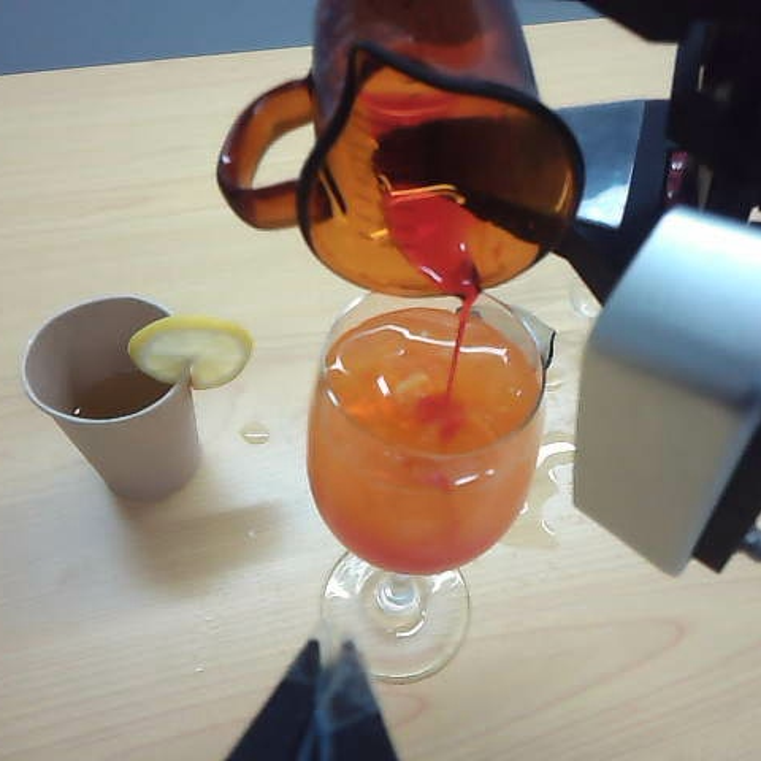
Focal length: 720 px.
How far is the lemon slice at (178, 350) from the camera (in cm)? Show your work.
True span ≈ 5.3 cm
Edge pixels: (128, 347), (250, 356)
Span in the image = √((250 - 128)² + (356 - 347)²) = 122 px
Distance from the camera = focal length · true span / span in the image = 720 · 5.3 / 122 = 31.3 cm
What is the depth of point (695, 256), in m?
0.084
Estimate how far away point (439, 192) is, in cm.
15.7
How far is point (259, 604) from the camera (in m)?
0.361
